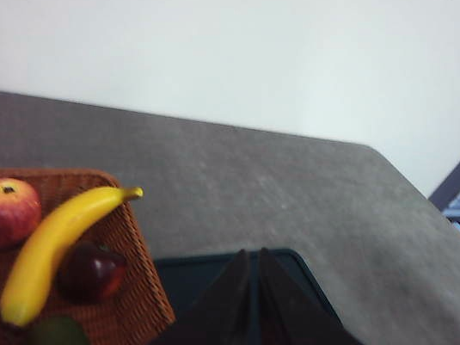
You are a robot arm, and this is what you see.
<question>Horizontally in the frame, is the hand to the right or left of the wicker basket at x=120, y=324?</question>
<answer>Right.</answer>
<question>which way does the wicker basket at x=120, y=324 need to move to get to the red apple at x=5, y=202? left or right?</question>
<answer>Left.</answer>
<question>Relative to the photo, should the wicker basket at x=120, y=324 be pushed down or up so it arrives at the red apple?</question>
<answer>Up.</answer>
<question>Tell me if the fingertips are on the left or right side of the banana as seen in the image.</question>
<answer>Right.</answer>
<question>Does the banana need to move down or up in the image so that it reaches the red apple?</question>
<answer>Up.</answer>
